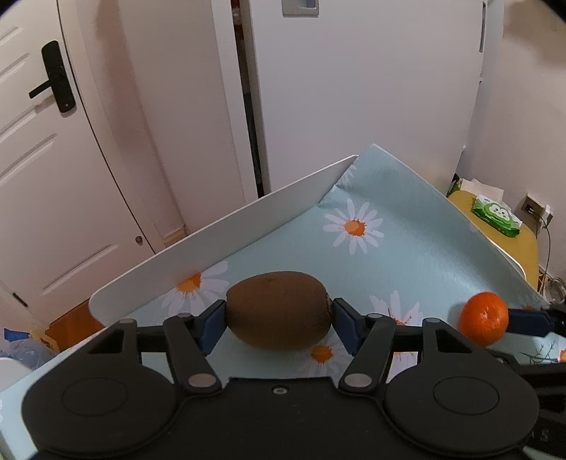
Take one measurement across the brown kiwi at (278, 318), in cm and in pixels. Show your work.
True size ≈ 4.2 cm
Endpoints: (278, 271), (278, 351)
Apparent size = 351 − 271 = 80 px
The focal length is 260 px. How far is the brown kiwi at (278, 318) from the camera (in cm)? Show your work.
Distance from the camera = focal length × true size / apparent size = 260 × 4.2 / 80 = 13.7 cm
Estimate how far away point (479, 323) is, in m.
0.130
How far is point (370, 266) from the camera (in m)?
0.197
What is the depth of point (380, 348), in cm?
7.5
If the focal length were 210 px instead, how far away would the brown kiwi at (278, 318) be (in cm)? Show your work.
Distance from the camera = focal length × true size / apparent size = 210 × 4.2 / 80 = 11.0 cm
